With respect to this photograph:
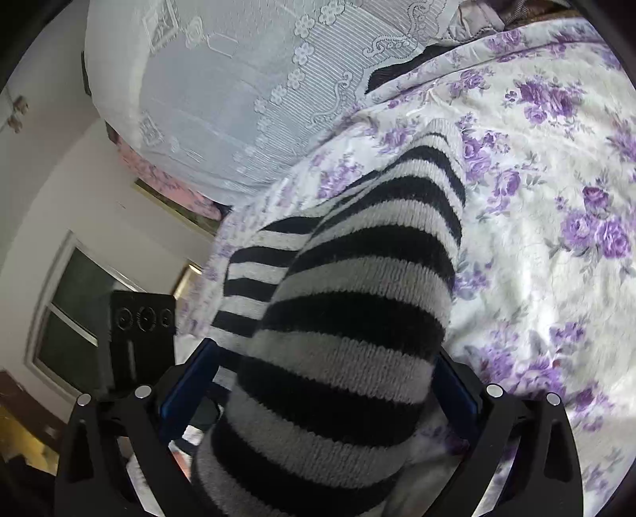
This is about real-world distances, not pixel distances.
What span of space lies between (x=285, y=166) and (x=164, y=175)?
1.068 m

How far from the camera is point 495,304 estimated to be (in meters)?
0.090

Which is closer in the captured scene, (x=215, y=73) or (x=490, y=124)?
(x=490, y=124)

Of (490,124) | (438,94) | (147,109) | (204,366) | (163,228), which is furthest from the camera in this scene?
(163,228)

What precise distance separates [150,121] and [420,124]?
0.859 m

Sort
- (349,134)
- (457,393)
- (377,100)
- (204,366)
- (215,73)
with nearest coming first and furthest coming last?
(457,393) < (204,366) < (377,100) < (349,134) < (215,73)

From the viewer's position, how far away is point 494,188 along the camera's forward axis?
104 mm

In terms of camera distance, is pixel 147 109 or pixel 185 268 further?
pixel 185 268

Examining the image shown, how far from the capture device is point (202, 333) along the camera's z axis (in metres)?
0.468

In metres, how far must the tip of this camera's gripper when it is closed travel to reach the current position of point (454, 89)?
0.230

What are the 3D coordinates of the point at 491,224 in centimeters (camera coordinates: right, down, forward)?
(8.5, -2.2, 9.9)

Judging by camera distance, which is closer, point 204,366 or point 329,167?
point 204,366

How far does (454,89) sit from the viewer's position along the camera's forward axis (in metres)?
0.148

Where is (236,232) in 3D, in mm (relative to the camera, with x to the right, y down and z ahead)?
(-283, -125, 787)

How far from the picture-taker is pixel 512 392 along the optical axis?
64 millimetres

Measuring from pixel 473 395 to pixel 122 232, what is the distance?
1.872 meters

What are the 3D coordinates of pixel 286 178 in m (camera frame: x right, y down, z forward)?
(-0.067, -0.183, 0.463)

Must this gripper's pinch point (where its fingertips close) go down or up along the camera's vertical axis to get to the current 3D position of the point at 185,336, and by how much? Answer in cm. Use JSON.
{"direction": "down", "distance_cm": 12.2}

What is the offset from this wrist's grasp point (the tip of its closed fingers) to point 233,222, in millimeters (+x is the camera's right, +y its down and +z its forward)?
(-344, -226, 786)

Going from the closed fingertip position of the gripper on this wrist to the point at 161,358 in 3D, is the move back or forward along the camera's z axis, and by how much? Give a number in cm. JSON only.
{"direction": "forward", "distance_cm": 5.1}

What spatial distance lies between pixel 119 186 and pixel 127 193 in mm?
92

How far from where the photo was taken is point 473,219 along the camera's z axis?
0.111 metres

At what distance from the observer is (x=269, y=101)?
44.6cm

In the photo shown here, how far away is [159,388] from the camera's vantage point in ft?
0.221

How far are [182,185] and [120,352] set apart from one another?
1.414 metres

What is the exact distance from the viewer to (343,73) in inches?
13.44

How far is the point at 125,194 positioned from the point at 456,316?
6.312ft
